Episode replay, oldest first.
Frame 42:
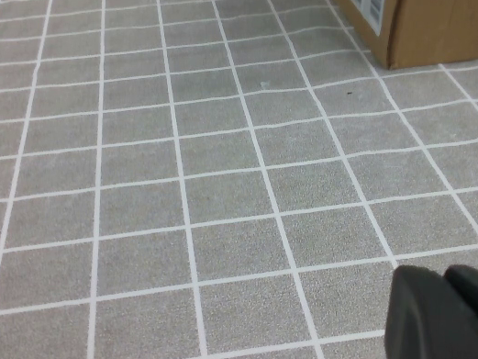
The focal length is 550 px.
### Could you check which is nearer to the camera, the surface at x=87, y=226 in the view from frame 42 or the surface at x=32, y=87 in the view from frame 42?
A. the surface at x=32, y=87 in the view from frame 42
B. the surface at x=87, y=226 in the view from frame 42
B

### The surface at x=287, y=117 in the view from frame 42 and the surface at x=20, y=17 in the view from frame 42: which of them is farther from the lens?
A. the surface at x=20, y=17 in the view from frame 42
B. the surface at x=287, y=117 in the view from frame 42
A

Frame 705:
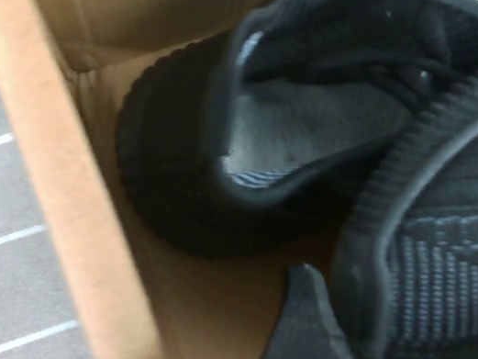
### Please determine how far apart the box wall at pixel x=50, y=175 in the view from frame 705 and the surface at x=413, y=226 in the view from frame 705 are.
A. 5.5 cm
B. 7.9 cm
B

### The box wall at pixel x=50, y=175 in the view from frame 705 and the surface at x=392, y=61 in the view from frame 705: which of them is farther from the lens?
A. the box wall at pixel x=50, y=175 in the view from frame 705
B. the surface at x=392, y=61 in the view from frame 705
B

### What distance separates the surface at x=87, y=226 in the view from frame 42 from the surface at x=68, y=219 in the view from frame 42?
1.2 cm

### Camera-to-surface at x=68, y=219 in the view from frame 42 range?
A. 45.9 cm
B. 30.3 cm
B

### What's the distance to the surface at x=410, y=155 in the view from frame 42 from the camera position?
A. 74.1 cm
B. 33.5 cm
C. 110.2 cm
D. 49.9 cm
B

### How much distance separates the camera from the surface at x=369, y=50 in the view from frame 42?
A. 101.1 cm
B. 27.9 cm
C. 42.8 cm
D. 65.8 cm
C

